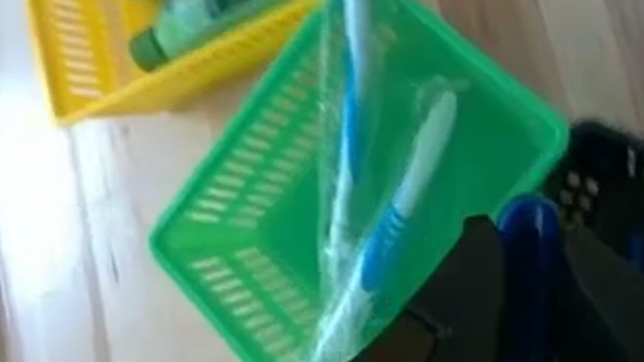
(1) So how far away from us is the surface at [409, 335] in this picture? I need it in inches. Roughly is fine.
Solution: 3
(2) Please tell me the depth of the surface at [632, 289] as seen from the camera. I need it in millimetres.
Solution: 75
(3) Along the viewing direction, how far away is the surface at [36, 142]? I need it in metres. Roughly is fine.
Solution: 0.50
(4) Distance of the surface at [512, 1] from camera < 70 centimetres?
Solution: Yep
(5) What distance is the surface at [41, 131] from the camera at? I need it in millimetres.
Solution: 497
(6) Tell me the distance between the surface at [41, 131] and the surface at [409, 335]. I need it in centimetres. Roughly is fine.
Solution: 47
